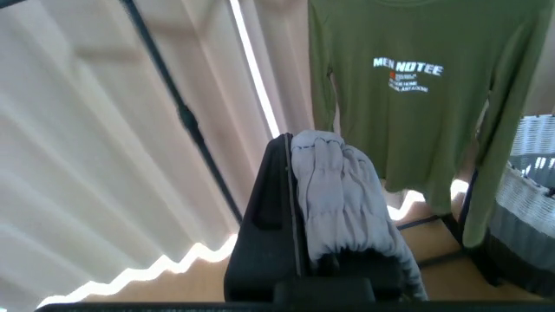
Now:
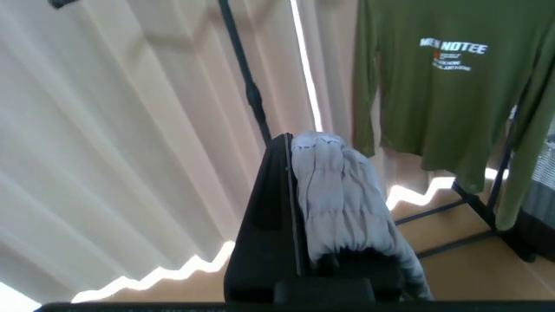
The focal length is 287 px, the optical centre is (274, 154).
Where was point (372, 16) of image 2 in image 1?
[324, 30]
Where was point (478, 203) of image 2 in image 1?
[452, 220]
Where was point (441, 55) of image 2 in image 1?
[397, 76]
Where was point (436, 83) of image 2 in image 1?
[394, 105]
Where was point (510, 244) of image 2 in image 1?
[478, 266]
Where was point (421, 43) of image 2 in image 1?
[375, 63]
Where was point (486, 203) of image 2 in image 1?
[459, 221]
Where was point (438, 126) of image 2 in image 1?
[395, 149]
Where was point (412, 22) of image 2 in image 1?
[363, 40]
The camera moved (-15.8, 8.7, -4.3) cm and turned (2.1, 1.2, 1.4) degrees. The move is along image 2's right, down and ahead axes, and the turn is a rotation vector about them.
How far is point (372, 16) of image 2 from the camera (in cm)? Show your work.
In image 1: (324, 30)
Lens distortion: small
With the camera's turn undone = (324, 30) rotated by (-2.1, -1.2, -1.4) degrees = (314, 42)
Disparity in x = 314 - 372 = -58 px
Pixels from centre = 314 - 274 = 40 px
Depth = (focal length · move right - pixels from centre · move ahead) / disparity = (287 · (-15.8) - 40 · (-4.3)) / (-58) = (-4534.6 - (-172)) / (-58) = -4362.6 / (-58) = 75.2 cm
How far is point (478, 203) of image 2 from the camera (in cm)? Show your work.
In image 1: (452, 220)
Lens distortion: small
With the camera's turn undone = (452, 220) rotated by (-2.1, -1.2, -1.4) degrees = (447, 226)
Disparity in x = 447 - 478 = -31 px
Pixels from centre = 447 - 274 = 173 px
Depth = (focal length · move right - pixels from centre · move ahead) / disparity = (287 · (-15.8) - 173 · (-4.3)) / (-31) = (-4534.6 - (-743.9)) / (-31) = -3790.7 / (-31) = 122.3 cm
